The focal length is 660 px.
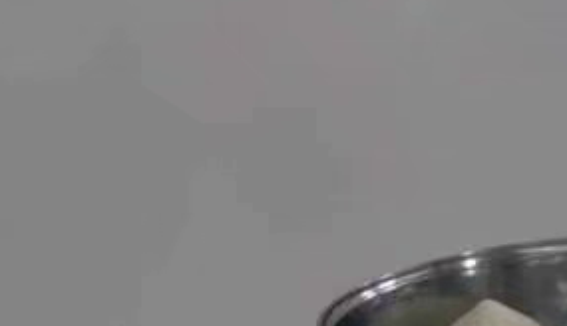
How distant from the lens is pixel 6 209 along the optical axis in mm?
635

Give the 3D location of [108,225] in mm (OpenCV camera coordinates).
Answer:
(-183, 65, 661)

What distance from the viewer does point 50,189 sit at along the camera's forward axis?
2.116ft

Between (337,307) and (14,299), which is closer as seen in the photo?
(337,307)

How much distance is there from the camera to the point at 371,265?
2.390 feet

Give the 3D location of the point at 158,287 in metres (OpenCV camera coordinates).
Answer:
(-0.134, 0.131, 0.676)

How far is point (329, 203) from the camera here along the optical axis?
2.341 ft

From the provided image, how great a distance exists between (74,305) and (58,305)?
0.64 inches

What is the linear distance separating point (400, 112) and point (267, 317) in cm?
26.3

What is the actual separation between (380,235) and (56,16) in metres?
0.410

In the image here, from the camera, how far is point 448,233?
0.745 metres

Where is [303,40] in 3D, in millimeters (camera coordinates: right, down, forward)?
(18, -127, 699)

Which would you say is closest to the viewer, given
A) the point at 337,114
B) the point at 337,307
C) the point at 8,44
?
the point at 337,307

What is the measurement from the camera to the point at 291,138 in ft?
2.300

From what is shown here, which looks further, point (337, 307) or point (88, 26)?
point (88, 26)

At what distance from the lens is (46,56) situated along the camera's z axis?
25.14 inches

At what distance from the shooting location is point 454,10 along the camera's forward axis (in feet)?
2.410

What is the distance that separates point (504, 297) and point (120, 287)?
1.216ft

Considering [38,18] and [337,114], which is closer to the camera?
[38,18]

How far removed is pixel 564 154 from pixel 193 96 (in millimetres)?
418

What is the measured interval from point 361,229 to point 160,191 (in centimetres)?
22.2

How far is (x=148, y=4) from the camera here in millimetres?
661

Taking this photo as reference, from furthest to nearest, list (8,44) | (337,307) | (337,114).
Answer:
(337,114)
(8,44)
(337,307)
